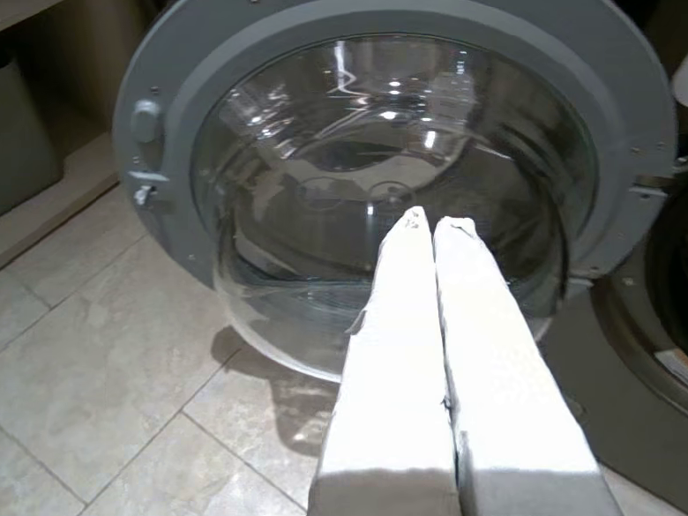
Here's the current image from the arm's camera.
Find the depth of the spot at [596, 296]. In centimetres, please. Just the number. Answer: 75
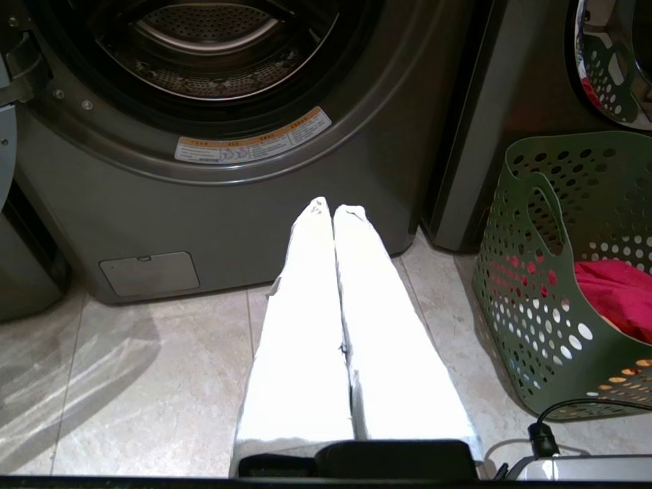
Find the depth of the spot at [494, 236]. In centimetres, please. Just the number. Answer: 76
